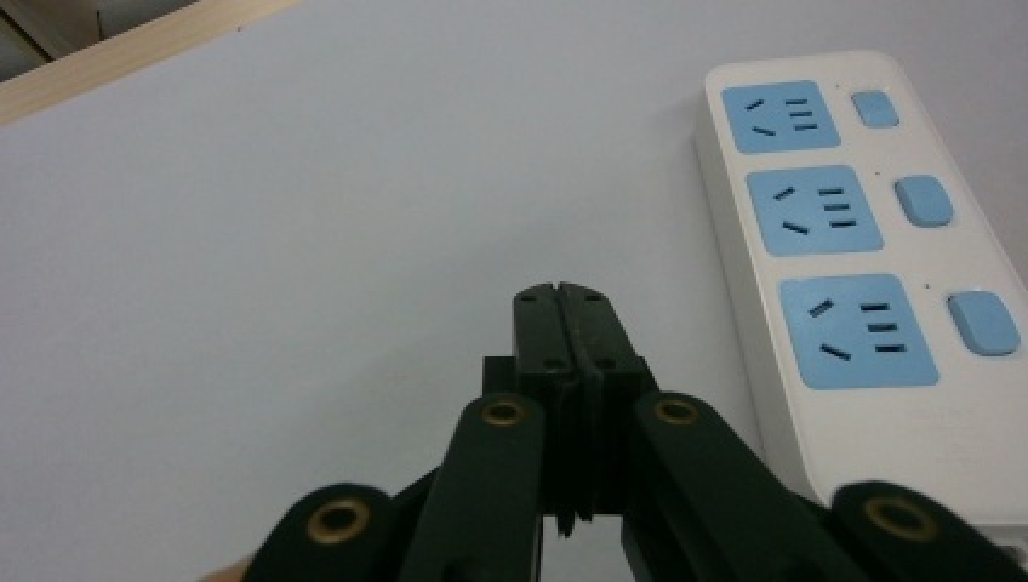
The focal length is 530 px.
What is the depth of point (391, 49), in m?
0.28
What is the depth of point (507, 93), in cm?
25.4
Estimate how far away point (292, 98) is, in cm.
27.6
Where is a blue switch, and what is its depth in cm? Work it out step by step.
Pixel: (980, 311)
Endpoints: (971, 293), (999, 354)
Span in pixels = √((999 − 971)² + (354 − 293)²) = 67 px
Actual span ≈ 1.8 cm
Depth = focal length × actual span ÷ span in pixels = 530 × 1.8 ÷ 67 = 14.2 cm
